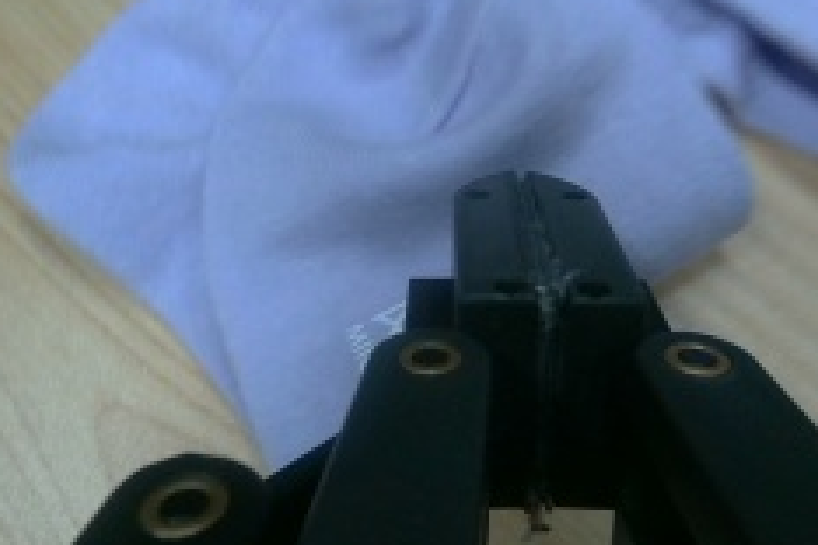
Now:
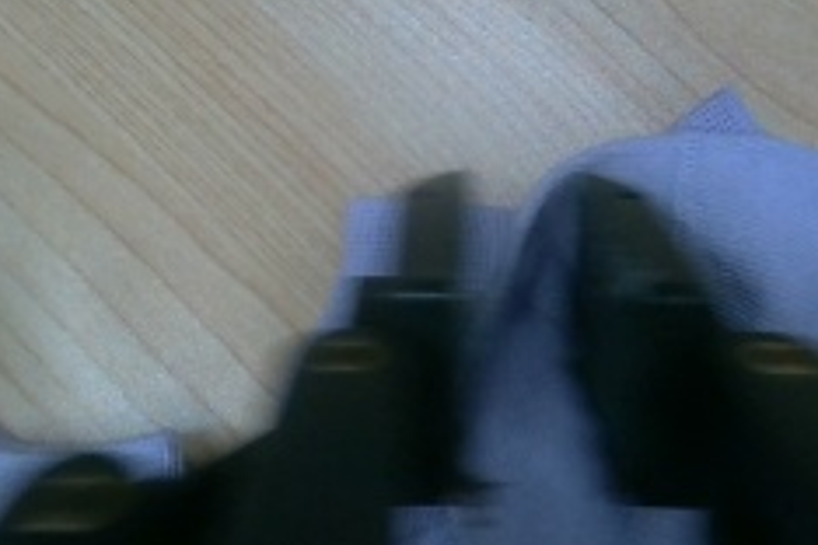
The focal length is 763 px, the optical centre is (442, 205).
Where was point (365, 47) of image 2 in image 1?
out of view
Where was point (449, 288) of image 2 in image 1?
on the gripper
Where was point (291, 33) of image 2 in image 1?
out of view
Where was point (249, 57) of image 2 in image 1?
out of view
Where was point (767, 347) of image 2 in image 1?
on the gripper
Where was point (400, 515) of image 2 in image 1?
on the gripper
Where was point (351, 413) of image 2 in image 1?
on the gripper
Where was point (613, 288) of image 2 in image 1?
on the gripper
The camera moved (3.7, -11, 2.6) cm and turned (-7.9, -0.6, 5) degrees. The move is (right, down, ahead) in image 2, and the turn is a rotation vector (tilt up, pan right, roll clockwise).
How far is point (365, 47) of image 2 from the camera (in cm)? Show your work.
In image 1: out of view, so can't triangulate
Depth ≈ 14.2 cm
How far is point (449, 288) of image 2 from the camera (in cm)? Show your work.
In image 1: it moves with the camera, so can't triangulate
Depth ≈ 7.7 cm
